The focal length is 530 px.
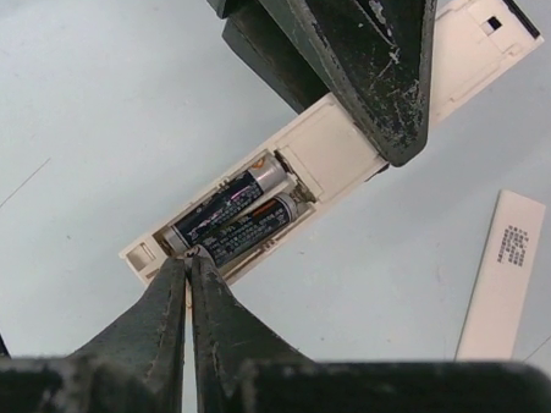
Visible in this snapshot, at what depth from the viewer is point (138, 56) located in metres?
0.365

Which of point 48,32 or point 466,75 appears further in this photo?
point 48,32

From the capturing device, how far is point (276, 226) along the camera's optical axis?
161mm

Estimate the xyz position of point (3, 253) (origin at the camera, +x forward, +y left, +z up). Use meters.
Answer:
(0.295, 0.164, -0.028)

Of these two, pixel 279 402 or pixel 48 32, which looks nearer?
pixel 279 402

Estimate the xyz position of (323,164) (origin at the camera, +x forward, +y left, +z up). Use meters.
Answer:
(0.165, -0.014, 0.013)

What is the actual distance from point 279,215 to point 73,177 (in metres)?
0.207

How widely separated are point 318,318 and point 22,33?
0.932ft

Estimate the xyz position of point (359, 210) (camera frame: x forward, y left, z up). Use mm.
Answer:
(349, -52, -3)

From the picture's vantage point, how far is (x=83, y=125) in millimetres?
337

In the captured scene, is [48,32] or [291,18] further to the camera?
[48,32]

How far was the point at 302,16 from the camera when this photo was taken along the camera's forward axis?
153 millimetres

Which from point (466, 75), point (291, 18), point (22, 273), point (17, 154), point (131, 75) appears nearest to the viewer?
point (291, 18)

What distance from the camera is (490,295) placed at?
1.115 ft

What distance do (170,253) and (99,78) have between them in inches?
9.51

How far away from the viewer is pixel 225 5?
0.190 m

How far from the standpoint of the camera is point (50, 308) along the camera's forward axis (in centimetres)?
28.9

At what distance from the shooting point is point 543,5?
1.465 ft

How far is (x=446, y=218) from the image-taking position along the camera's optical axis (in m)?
0.358

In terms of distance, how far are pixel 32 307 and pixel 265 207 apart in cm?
19.5

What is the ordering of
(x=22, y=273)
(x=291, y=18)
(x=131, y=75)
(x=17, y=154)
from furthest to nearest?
1. (x=131, y=75)
2. (x=17, y=154)
3. (x=22, y=273)
4. (x=291, y=18)

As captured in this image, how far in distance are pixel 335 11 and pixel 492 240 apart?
24.0cm

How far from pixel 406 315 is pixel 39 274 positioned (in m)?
0.220
